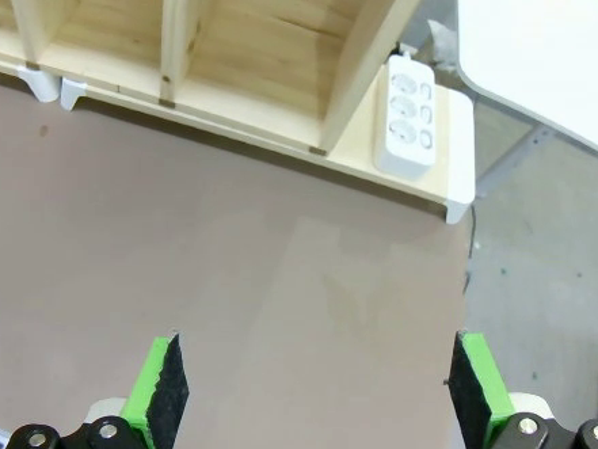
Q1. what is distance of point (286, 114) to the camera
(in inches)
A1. About 23.1 in.

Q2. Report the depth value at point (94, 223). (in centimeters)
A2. It's about 53.9 cm away.

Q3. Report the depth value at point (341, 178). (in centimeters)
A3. Maybe 64.8 cm.

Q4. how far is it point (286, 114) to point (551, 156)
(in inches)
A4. Somewhere around 78.6 in.

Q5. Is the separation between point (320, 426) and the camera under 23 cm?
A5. no

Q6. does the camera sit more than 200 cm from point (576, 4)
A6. no

